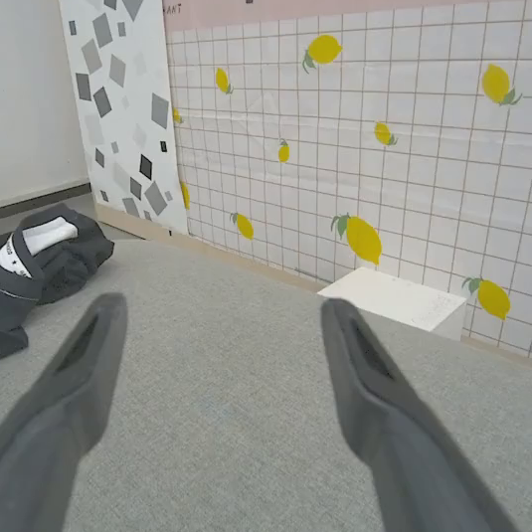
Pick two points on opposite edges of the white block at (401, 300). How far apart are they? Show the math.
Physical span ≈ 21.8 cm
Opposite edges: (337, 280), (462, 320)
Span in the image = √((462 - 337)² + (320 - 280)²) = 131 px
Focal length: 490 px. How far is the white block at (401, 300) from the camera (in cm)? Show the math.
Distance from the camera = focal length · physical span / span in the image = 490 · 21.8 / 131 = 81.5 cm
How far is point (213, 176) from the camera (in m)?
1.219
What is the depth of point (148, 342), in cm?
40.2
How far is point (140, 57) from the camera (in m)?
1.268
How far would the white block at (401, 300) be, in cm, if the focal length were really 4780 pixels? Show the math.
Distance from the camera = focal length · physical span / span in the image = 4780 · 21.8 / 131 = 795.5 cm
